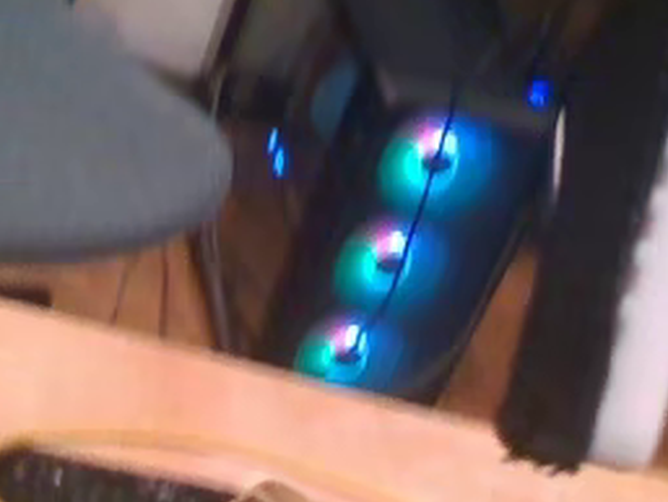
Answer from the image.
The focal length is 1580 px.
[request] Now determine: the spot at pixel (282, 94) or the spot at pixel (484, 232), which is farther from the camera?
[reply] the spot at pixel (282, 94)
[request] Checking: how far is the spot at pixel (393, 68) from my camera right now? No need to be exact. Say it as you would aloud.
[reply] one hundred ninety-nine centimetres
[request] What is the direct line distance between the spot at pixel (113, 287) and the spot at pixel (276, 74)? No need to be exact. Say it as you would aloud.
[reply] fifty-one centimetres
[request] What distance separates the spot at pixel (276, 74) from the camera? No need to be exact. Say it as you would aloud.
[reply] two hundred forty-five centimetres
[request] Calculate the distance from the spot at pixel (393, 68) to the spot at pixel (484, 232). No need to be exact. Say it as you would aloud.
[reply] twenty-five centimetres
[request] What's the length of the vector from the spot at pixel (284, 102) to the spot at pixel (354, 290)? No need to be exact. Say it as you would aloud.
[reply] fifty-one centimetres
